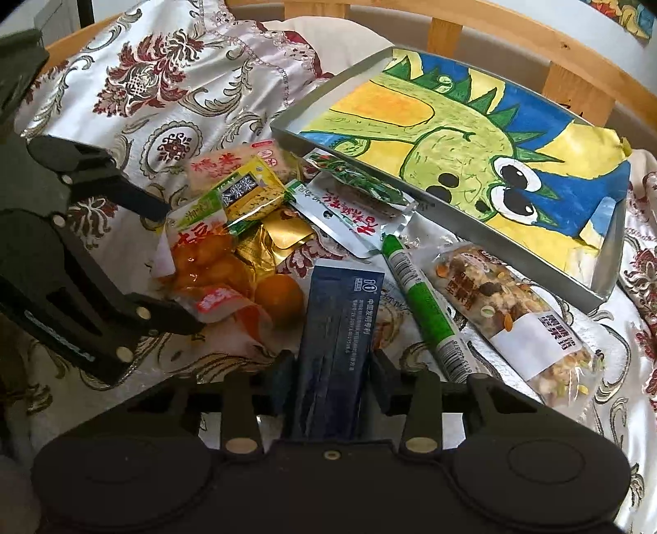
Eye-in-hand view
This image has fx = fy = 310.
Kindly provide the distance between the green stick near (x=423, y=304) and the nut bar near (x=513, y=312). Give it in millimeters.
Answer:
That's roughly 57 millimeters.
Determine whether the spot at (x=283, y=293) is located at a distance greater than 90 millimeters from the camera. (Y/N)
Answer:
Y
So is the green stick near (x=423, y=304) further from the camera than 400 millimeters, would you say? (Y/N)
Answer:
N
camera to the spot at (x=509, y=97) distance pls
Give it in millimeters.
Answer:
Estimated at 295 millimeters.
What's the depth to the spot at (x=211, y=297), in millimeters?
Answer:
The camera is 163 millimeters from the spot at (x=211, y=297).
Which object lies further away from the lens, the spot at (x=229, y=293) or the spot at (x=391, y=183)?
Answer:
The spot at (x=391, y=183) is the farther one.
